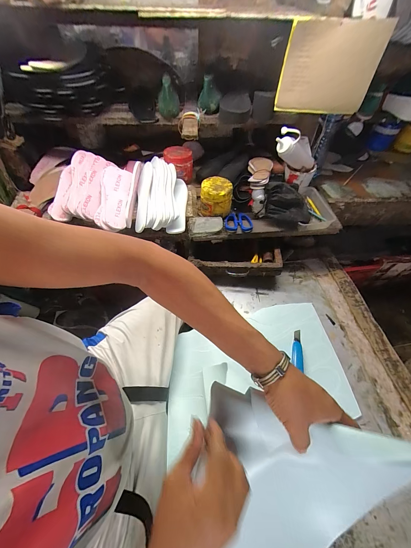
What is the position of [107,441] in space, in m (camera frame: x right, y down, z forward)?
(-0.140, 0.241, 0.323)

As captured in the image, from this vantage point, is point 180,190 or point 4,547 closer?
point 4,547

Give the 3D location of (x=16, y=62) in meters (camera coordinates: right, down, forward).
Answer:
(-0.490, -0.549, 0.585)

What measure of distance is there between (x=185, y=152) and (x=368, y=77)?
20.40 inches

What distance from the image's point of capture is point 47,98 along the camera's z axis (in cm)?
63.4

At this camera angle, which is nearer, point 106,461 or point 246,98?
point 106,461

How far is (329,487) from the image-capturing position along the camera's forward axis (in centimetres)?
33.4

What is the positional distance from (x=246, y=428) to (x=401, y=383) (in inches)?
20.70

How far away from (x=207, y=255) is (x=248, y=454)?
1.912 feet

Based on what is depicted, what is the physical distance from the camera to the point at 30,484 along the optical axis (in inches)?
8.12

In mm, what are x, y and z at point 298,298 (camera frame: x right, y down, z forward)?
(300, 80, 725)

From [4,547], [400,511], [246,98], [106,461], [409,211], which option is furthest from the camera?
[409,211]

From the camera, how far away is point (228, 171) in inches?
31.57

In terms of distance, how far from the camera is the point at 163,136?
929 mm

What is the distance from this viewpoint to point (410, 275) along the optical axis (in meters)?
1.20

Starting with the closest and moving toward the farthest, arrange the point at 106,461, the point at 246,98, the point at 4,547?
the point at 4,547, the point at 106,461, the point at 246,98

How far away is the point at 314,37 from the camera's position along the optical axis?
52.1cm

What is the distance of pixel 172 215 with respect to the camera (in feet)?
2.08

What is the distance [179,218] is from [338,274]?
0.58 m

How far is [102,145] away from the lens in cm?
96.5

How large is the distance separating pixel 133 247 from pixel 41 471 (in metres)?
0.26

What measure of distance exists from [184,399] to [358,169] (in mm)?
1018
